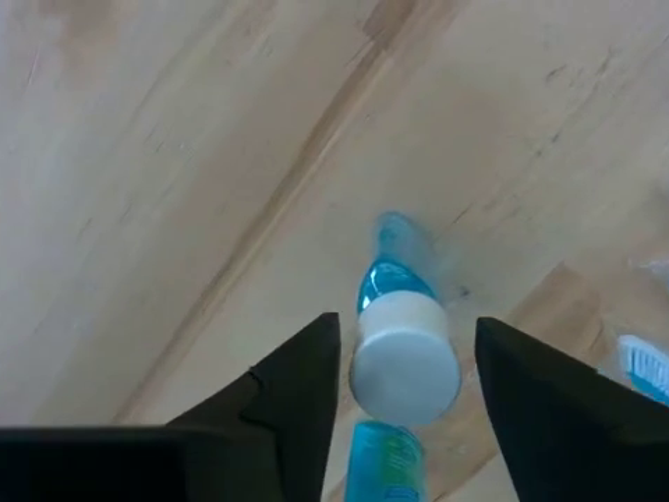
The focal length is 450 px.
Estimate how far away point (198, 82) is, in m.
0.164
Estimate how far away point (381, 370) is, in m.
0.091
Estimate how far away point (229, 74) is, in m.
0.163
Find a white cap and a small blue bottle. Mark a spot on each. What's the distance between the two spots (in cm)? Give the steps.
White cap: pixel (406, 367), depth ≈ 9.0 cm
Small blue bottle: pixel (386, 466), depth ≈ 18.6 cm
Difference in the image plane ≈ 6.5 cm
Depth difference = 18.6 - 9.0 = 9.6 cm
Total distance = √(difference in the image plane² + depth difference²) = √(6.5² + 9.6²) = 11.6 cm
